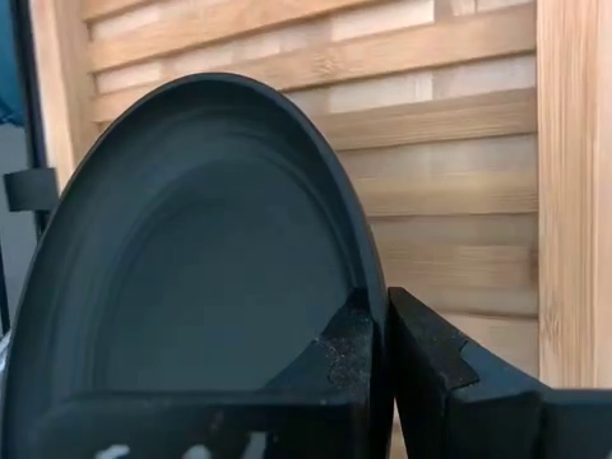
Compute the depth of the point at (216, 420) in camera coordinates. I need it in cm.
3.5 centimetres
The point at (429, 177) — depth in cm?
15.2 centimetres
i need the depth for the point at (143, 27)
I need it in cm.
21.3 centimetres
